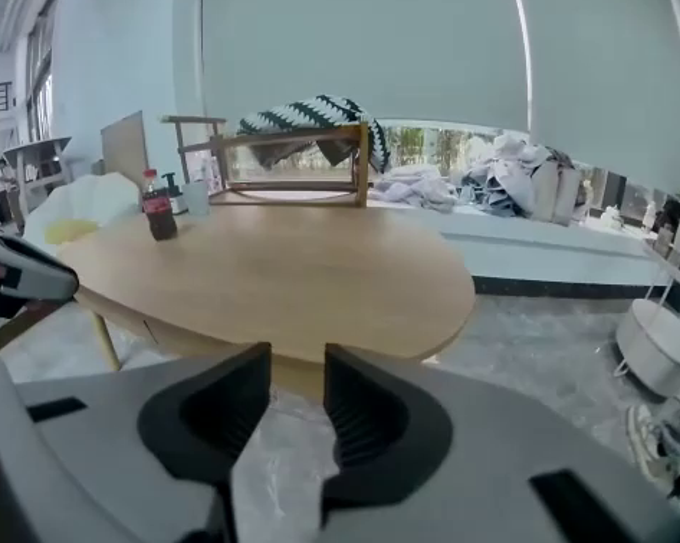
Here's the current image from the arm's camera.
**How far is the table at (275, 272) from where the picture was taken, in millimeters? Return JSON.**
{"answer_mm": 306}

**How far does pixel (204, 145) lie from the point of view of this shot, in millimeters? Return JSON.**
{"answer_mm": 569}

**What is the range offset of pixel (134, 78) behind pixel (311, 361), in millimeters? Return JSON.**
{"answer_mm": 445}

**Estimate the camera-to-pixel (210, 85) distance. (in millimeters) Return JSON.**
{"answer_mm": 820}

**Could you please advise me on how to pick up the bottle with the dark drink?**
Grip it gently around the middle and keep it upright so that the drink isn't shaken or the bottle squashed.

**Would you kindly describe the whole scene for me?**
A light wooden table with rounded ends stands in a bright room, with a few items near its far left edge and a wooden chair with a patterned cloth behind it. Beyond that, piles of clothes or fabric lie along a ledge under pale blinds. The dark jaws of a gripper show at the bottom of the view.

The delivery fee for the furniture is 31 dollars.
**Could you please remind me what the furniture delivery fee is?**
The furniture delivery fee is 31 dollars.

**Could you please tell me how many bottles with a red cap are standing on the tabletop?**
Just one.

